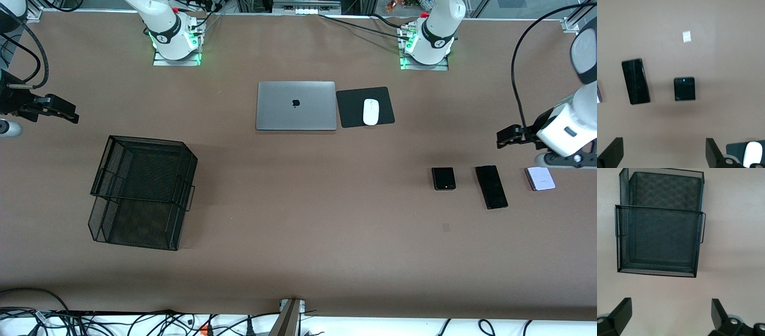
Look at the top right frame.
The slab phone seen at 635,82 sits 35.6 cm from the gripper's fingertips.
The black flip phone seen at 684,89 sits 32.4 cm from the gripper's fingertips.
